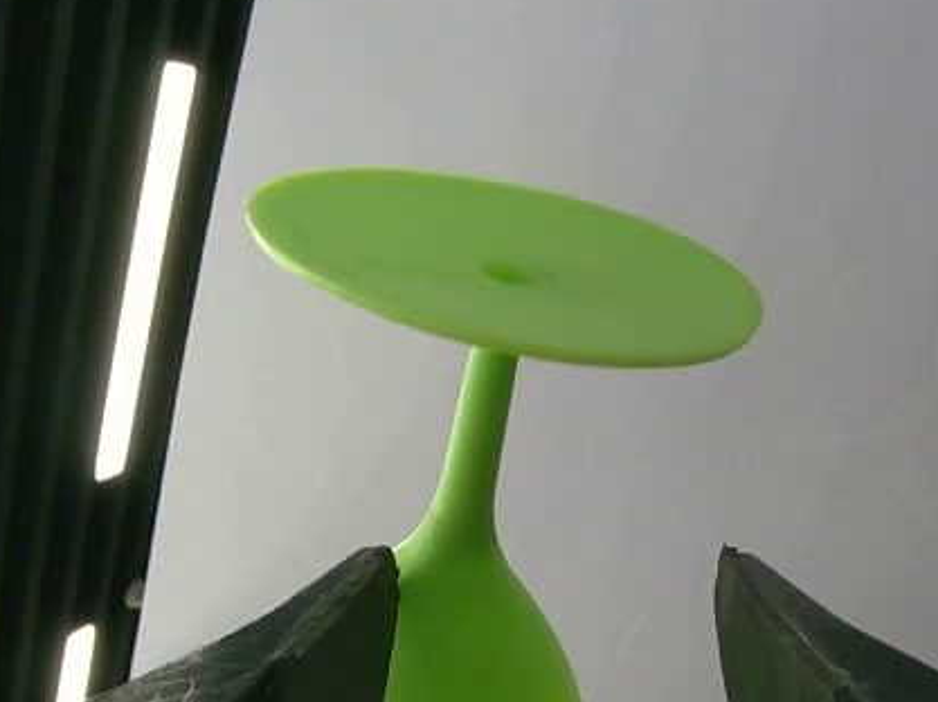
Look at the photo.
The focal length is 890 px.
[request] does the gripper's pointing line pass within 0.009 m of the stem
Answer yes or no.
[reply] no
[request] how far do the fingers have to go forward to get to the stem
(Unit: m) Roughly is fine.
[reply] 0.02 m
